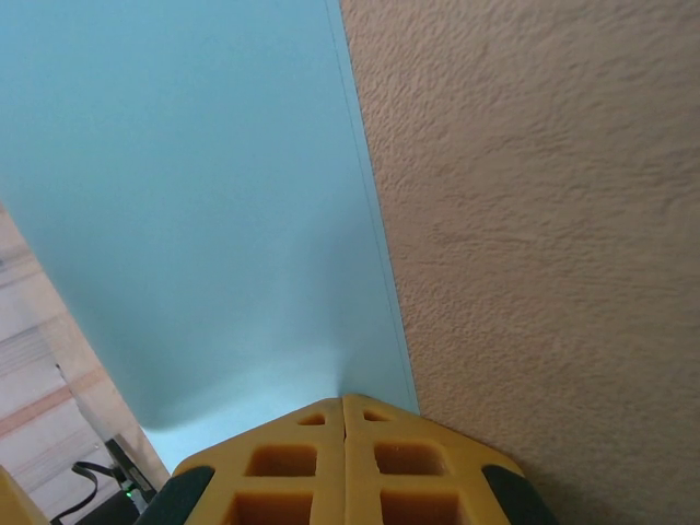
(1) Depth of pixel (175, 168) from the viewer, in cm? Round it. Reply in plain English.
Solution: Estimated at 8 cm.
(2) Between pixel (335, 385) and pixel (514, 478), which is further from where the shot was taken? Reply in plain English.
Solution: Pixel (335, 385) is further.
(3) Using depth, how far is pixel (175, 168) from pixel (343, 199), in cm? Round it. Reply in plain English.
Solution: I get 4 cm.
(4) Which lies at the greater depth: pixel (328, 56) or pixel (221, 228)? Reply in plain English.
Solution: The more distant is pixel (221, 228).
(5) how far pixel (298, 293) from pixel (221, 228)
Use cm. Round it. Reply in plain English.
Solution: I'd say 2 cm.
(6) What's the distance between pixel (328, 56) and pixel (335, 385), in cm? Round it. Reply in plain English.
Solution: It comes to 6 cm.
